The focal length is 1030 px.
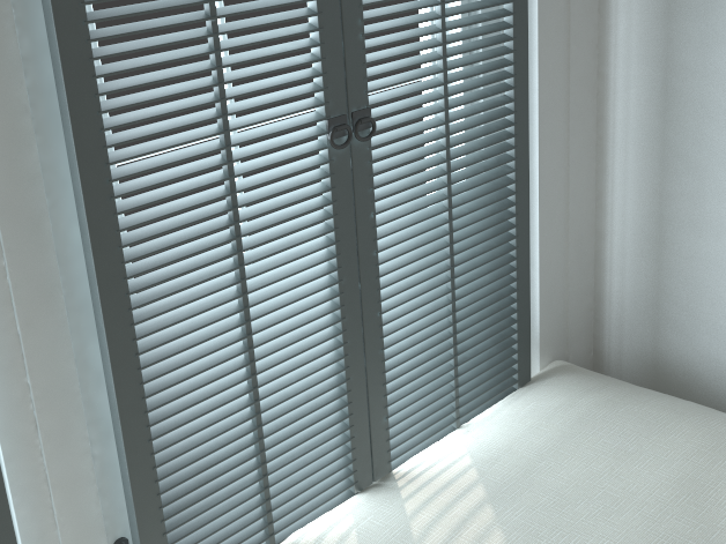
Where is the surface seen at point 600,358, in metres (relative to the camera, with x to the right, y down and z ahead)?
(0.48, 0.18, 2.10)

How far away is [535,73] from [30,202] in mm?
961

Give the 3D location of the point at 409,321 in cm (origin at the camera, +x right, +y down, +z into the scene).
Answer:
(7, 8, 163)

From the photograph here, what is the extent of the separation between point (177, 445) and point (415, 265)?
0.49 meters

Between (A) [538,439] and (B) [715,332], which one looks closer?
(A) [538,439]

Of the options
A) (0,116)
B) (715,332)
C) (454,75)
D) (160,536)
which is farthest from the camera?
(715,332)

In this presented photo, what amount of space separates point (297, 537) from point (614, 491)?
468 millimetres

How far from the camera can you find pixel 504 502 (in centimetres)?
151

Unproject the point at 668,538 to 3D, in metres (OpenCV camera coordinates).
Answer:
(0.41, 0.36, 1.41)

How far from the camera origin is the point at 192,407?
135 centimetres

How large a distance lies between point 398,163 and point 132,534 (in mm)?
646

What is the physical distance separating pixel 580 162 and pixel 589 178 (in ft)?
0.16

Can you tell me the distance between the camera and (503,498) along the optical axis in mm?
1521

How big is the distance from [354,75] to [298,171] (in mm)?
161

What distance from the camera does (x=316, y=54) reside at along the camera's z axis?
1371mm

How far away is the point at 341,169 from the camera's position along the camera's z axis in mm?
1438

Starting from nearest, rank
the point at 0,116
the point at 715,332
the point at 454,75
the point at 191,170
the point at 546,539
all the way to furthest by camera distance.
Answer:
the point at 0,116
the point at 191,170
the point at 546,539
the point at 454,75
the point at 715,332

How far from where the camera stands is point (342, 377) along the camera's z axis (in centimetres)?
154

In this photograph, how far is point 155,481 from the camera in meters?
1.31

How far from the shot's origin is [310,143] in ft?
4.61

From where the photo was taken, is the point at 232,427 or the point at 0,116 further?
the point at 232,427

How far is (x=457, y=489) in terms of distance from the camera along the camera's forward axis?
5.09ft
